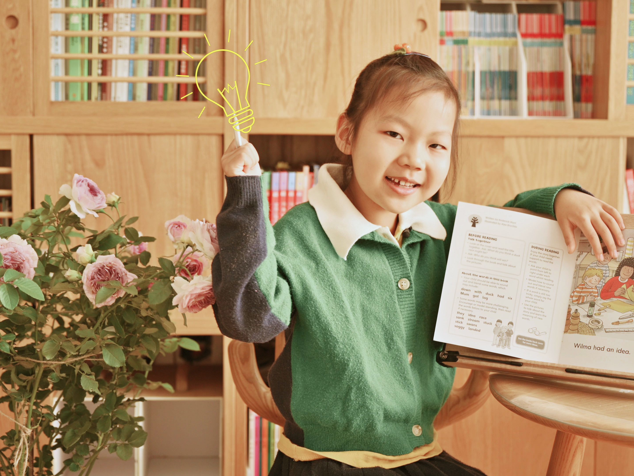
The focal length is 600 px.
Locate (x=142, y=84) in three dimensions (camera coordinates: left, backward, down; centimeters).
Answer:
(48, -164, -42)

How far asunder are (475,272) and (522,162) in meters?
0.81

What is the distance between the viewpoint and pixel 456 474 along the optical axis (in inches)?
37.9

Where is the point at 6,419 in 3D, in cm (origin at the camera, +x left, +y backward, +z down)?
(83, -158, 48)

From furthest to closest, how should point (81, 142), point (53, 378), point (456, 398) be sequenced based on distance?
point (81, 142) → point (456, 398) → point (53, 378)

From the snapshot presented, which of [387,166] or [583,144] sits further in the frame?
[583,144]

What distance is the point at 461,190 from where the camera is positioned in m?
1.66

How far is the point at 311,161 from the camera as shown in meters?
1.92

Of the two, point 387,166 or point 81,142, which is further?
point 81,142

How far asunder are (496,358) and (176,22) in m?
1.22

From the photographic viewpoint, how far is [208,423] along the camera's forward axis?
187 cm

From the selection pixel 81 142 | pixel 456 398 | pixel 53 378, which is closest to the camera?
pixel 53 378

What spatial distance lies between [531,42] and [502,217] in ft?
3.31

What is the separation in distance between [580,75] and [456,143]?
90cm

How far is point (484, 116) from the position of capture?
1.79 meters

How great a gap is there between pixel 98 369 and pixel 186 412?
0.85 metres

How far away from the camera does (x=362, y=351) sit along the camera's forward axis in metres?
0.92

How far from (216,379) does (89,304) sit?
885 millimetres

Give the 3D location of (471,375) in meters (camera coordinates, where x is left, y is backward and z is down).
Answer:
(-0.29, -1.14, 0.26)

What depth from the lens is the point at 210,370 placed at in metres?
1.93

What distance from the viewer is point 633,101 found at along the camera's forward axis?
1754 millimetres

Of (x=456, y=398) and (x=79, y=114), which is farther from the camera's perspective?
(x=79, y=114)

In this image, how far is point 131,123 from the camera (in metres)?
1.57
